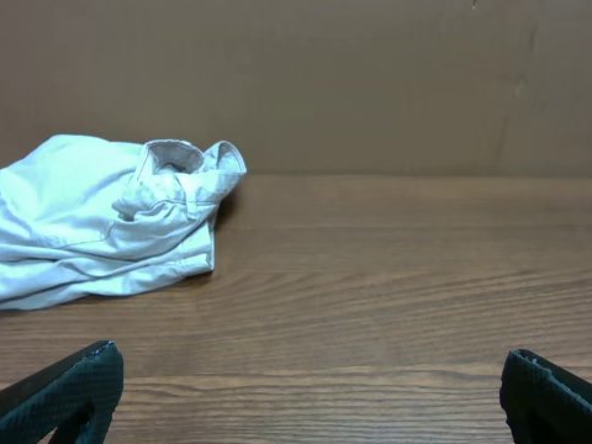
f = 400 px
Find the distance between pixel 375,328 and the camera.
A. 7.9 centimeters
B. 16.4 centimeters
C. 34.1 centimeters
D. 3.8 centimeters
C
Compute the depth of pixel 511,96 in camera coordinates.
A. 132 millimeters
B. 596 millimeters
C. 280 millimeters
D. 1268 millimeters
B
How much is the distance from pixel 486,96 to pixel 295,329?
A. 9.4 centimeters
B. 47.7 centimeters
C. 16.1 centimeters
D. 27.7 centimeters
B
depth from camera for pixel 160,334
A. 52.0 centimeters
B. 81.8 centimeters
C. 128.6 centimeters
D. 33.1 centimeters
D
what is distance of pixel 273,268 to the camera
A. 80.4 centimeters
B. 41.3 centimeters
B
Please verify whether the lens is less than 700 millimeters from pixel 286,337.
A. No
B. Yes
B
